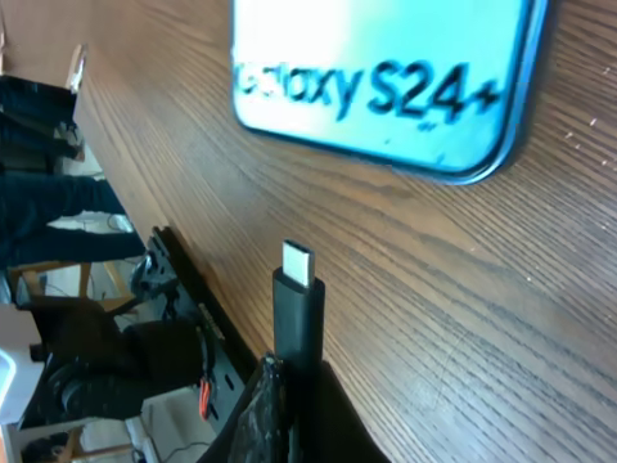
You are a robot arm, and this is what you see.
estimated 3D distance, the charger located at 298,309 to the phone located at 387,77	1.9 inches
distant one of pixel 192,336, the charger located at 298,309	pixel 192,336
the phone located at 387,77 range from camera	3.0 inches
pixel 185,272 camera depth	16.8 inches
